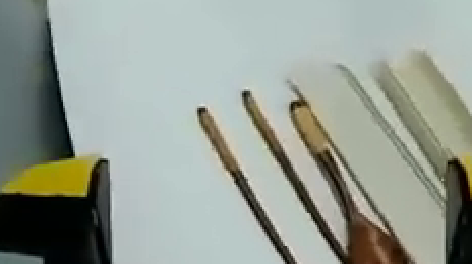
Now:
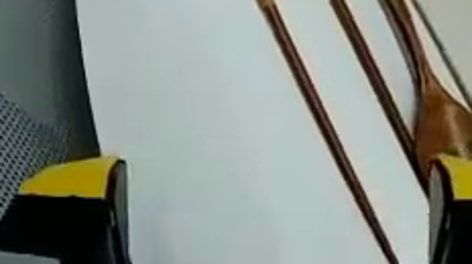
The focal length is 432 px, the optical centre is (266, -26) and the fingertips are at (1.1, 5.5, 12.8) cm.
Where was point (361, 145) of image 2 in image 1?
out of view
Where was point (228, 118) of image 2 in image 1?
[213, 252]
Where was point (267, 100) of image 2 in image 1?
[240, 238]
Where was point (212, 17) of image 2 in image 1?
[191, 177]
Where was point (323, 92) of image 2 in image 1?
[280, 230]
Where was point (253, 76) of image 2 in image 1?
[227, 224]
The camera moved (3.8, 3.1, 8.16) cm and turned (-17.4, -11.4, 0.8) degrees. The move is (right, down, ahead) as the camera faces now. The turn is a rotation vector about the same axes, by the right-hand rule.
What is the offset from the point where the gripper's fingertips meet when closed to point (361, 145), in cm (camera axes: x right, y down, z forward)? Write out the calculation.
In image 1: out of view, so can't triangulate
Estimated depth ≈ 19.9 cm
Right of the camera ≈ 4.7 cm
Down from the camera ≈ 8.5 cm
Offset = (right, down, depth) - fingertips = (4.7, 8.5, 19.9) - (1.1, 5.5, 12.8) = (3.6, 3.0, 7.1) cm
Would the fingertips close on that exact spot? no
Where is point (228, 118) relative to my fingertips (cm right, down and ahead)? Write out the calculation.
In image 1: (213, 252)
Lens distortion: too large to triangulate
Estimated depth ≈ 20.7 cm
Right of the camera ≈ -1.9 cm
Down from the camera ≈ 7.3 cm
Offset = (right, down, depth) - fingertips = (-1.9, 7.3, 20.7) - (1.1, 5.5, 12.8) = (-3.0, 1.8, 7.9) cm
Would the fingertips close on that exact spot? no
